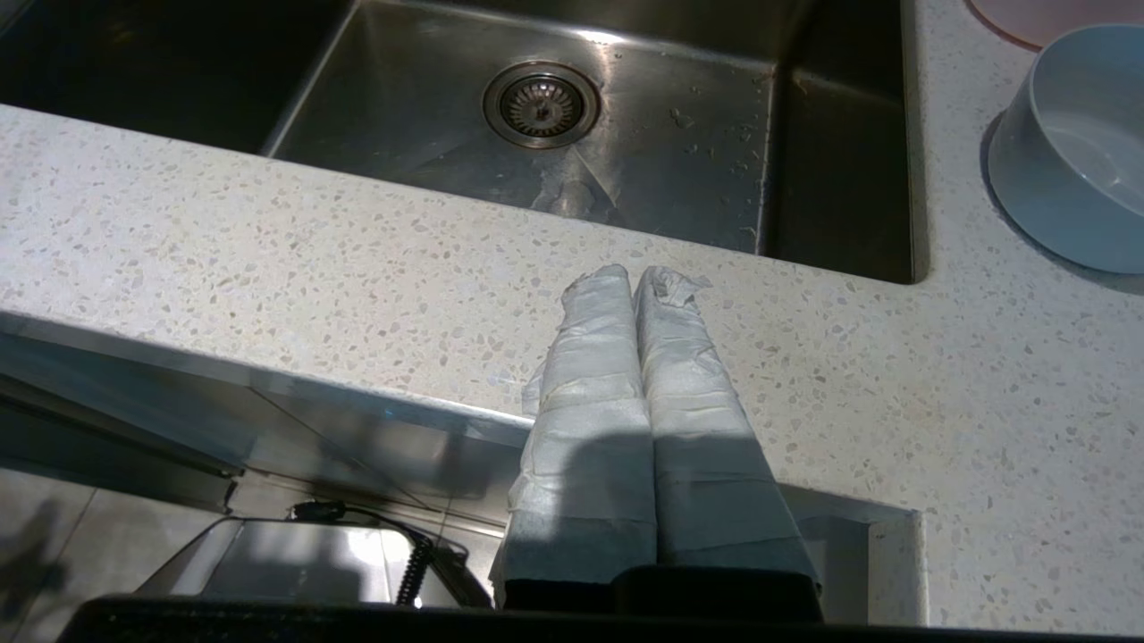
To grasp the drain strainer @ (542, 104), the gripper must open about 115 mm.
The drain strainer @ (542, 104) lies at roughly 580 mm from the camera.
